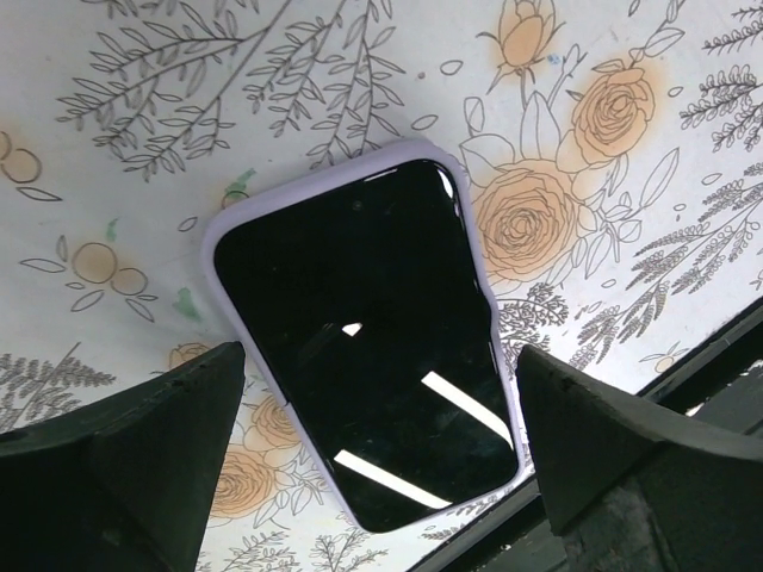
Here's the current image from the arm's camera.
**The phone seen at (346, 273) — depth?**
13.4 centimeters

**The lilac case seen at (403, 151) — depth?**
12.4 centimeters

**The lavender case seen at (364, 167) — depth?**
12.3 centimeters

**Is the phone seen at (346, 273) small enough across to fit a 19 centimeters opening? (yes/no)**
Yes

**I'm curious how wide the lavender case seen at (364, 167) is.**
7.6 centimeters

